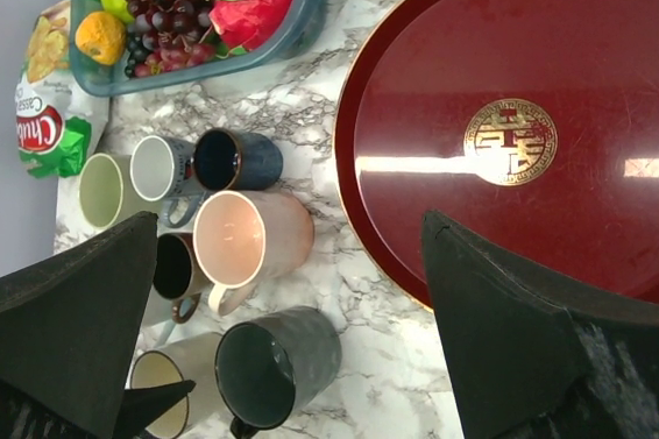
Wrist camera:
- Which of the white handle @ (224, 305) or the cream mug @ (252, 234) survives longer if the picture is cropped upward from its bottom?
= the cream mug
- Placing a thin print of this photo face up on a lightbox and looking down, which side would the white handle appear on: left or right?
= left
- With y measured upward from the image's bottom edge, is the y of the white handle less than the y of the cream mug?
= yes
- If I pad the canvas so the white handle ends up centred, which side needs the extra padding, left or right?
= left
